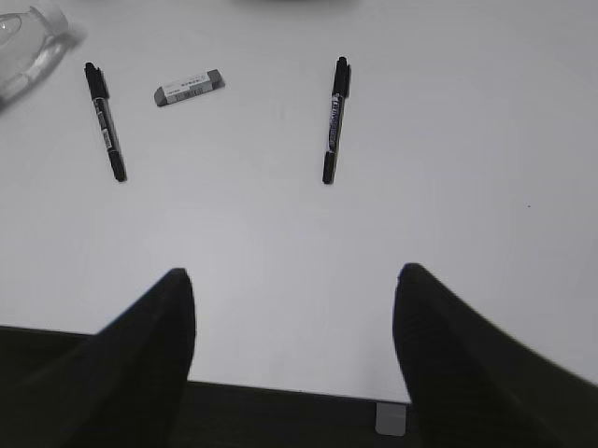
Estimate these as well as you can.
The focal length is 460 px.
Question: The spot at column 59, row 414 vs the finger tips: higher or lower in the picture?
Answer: lower

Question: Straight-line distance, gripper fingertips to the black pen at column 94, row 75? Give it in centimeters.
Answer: 39.8 centimeters

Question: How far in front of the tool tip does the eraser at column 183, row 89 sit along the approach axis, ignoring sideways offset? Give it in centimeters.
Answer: 33.4 centimeters

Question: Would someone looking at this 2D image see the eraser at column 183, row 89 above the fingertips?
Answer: yes

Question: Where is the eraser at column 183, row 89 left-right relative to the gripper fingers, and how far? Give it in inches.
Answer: left by 3.8 inches

